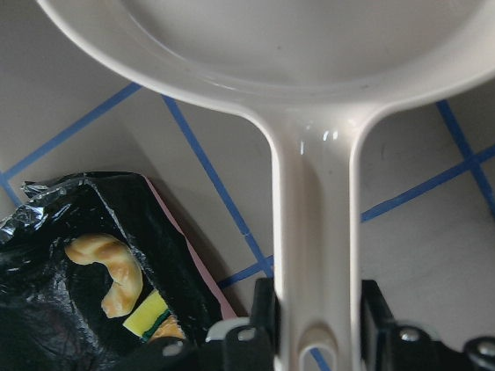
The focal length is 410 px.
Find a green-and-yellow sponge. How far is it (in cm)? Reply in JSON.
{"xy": [147, 316], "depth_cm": 43.8}
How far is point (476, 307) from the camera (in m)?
0.414
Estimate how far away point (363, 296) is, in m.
0.144
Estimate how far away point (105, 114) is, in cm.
44.3
